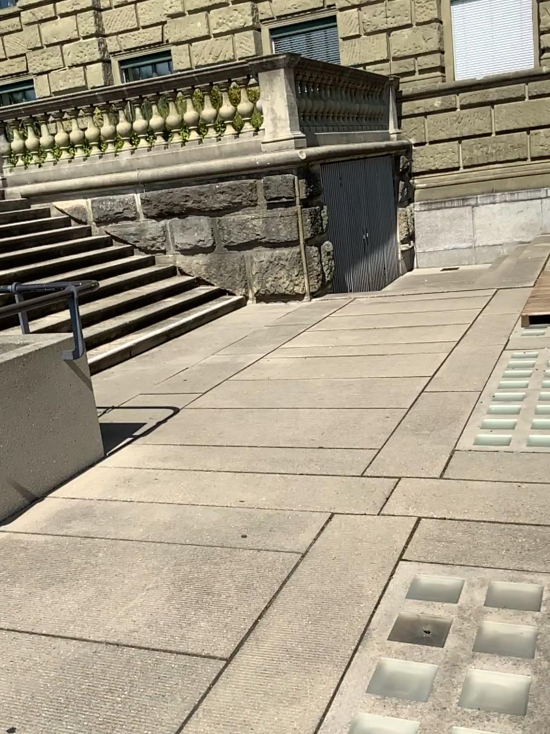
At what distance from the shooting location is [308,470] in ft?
13.4

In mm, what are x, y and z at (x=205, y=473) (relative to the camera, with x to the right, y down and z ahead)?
(-373, 577, 4186)

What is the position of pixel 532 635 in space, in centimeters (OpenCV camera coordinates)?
(81, 84, 242)

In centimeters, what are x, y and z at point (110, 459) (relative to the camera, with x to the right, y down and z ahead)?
(-97, 54, 456)

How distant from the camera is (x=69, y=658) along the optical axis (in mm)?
2636

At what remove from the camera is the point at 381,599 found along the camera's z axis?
2747 mm

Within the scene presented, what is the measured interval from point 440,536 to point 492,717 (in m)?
1.09

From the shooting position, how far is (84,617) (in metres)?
2.89

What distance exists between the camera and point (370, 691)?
227cm

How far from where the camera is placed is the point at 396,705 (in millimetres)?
2183

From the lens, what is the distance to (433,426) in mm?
4474

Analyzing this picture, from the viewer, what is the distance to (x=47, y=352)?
4.37 metres

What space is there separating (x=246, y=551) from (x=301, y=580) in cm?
38

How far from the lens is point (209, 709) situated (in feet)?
7.51
